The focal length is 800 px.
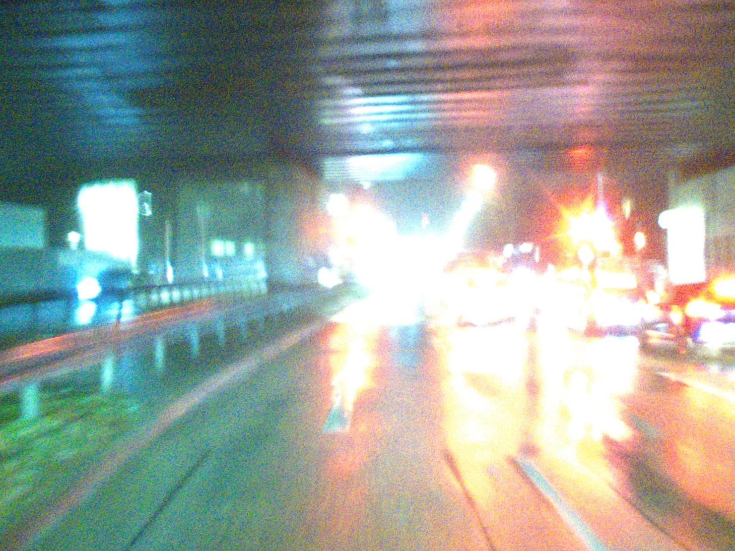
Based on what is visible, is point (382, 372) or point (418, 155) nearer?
point (382, 372)

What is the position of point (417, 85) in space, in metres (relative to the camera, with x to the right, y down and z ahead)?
(1.02, -3.70, 16.38)

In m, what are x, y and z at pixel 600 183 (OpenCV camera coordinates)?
(16.55, -6.20, 57.09)

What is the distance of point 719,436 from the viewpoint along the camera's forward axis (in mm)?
8028

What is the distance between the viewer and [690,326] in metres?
15.1

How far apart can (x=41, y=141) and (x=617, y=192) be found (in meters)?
43.4

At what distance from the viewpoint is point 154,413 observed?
780 centimetres

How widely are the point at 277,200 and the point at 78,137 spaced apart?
7403mm

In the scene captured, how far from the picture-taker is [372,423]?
831 centimetres

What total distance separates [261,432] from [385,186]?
114 feet

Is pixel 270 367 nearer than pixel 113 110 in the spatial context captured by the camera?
Yes

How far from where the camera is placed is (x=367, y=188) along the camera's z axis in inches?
1651

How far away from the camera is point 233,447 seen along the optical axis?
7.11 meters

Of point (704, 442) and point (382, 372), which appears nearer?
point (704, 442)

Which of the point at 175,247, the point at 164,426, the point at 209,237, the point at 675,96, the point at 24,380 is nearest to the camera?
the point at 24,380

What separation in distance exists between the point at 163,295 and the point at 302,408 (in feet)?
69.6

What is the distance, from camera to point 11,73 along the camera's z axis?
1484 centimetres

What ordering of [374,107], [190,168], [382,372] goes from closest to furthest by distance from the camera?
1. [382,372]
2. [374,107]
3. [190,168]

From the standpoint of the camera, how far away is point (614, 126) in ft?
69.3

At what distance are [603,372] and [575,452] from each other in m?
6.09

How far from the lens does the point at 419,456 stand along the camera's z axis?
6844 millimetres

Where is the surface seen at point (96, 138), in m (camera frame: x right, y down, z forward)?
(-7.56, -3.64, 22.22)

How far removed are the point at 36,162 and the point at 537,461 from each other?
2829 centimetres
